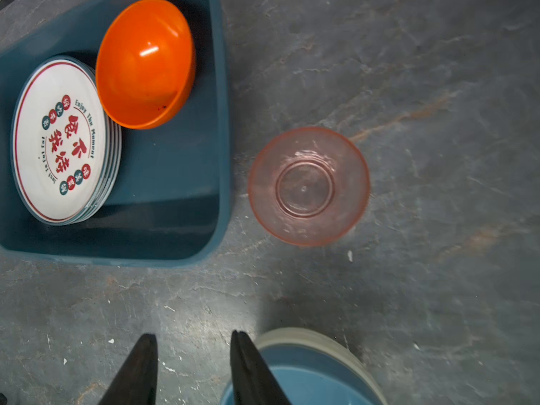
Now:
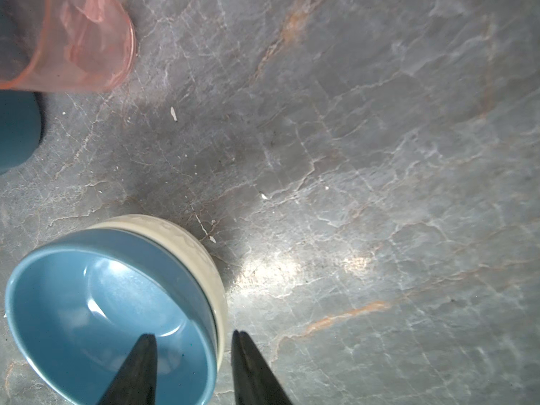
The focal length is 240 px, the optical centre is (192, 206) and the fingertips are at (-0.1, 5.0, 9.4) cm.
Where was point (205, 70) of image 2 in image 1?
[390, 238]
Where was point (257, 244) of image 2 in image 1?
[398, 380]
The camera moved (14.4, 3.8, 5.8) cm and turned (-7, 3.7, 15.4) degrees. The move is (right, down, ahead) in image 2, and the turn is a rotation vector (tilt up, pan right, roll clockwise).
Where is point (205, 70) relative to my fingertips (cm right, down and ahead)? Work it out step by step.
In image 1: (390, 238)
Lens distortion: small
Without the rotation = (390, 238) rotated by (7, -3.7, -15.4) degrees = (364, 159)
Disparity in x = 364 - 205 = 159 px
Pixels from centre = 364 - 192 = 172 px
Depth = (focal length * move right - pixels from centre * move ahead) / disparity = (240 * 14.4 - 172 * 5.8) / 159 = (3456 - 997.6) / 159 = 2458.4 / 159 = 15.5 cm
Right of the camera ≈ 0.8 cm
Down from the camera ≈ -8.3 cm
Offset = (right, down, depth) - fingertips = (0.8, -8.3, 15.5) - (-0.1, 5.0, 9.4) = (0.9, -13.3, 6.1) cm
If I closed now, would that point be between the fingertips? no
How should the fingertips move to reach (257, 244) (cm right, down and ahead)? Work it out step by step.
In image 1: (398, 380)
Lens distortion: small
Without the rotation = (398, 380) rotated by (7, -3.7, -15.4) degrees = (392, 281)
Disparity in x = 392 - 257 = 135 px
Pixels from centre = 392 - 192 = 200 px
Depth = (focal length * move right - pixels from centre * move ahead) / disparity = (240 * 14.4 - 200 * 5.8) / 135 = (3456 - 1160) / 135 = 2296 / 135 = 17.0 cm
Right of the camera ≈ 4.6 cm
Down from the camera ≈ 2.5 cm
Offset = (right, down, depth) - fingertips = (4.6, 2.5, 17.0) - (-0.1, 5.0, 9.4) = (4.7, -2.5, 7.6) cm
If I closed now, would that point be between the fingertips? no
